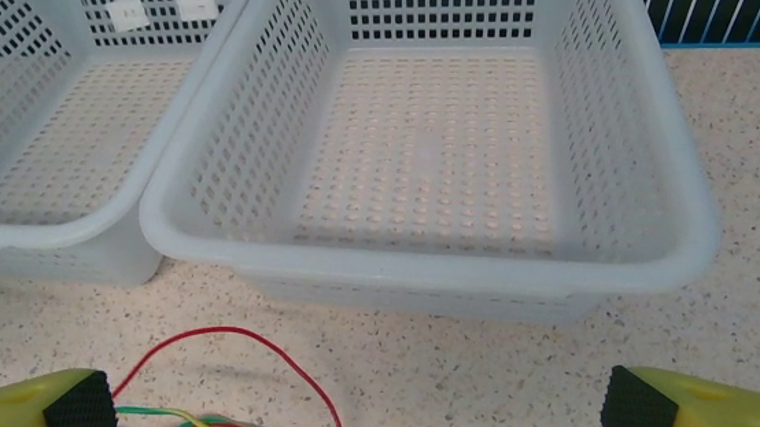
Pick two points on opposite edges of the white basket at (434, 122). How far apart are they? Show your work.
Physical size ≈ 26.4 cm
Edge pixels: (184, 120), (683, 120)
Size in the image = 683 - 184 = 499 px
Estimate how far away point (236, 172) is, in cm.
33.7
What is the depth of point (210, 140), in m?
0.313
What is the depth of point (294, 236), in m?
0.371
